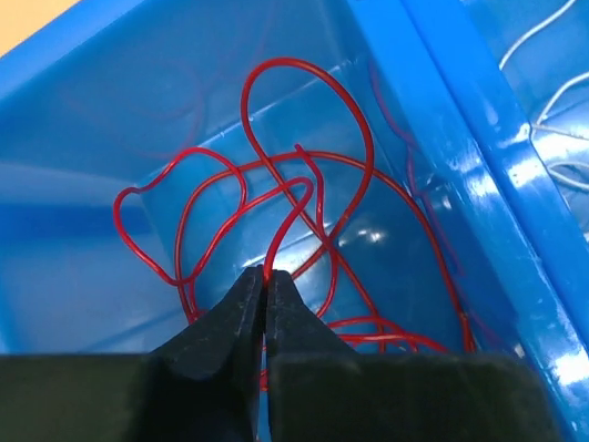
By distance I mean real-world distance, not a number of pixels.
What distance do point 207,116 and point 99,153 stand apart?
0.049m

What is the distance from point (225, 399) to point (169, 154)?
6.97 inches

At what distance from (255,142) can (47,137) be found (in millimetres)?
95

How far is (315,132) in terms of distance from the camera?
0.691ft

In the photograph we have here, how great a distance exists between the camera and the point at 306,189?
212 millimetres

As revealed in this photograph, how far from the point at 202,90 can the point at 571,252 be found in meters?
0.133

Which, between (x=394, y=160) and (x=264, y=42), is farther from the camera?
(x=394, y=160)

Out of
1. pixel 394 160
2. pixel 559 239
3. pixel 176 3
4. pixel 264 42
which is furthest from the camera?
pixel 394 160

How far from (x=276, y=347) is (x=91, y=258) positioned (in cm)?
12.3

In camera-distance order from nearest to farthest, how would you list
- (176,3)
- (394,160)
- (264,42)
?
(176,3), (264,42), (394,160)

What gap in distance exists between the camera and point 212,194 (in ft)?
0.734

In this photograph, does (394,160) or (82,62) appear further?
(394,160)

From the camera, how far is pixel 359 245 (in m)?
0.207

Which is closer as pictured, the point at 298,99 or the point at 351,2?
the point at 351,2

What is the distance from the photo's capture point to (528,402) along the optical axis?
0.108 ft

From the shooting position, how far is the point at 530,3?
19.3cm

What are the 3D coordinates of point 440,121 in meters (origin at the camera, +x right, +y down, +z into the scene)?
(0.033, -0.022, 0.098)

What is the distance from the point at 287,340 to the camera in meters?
0.084

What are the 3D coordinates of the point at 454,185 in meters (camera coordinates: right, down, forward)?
(0.036, -0.008, 0.098)

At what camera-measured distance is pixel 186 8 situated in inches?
4.74

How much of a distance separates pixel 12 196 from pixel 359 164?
0.142 m

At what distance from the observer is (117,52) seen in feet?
0.408

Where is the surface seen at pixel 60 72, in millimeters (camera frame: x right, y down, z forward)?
(-67, -42, 122)
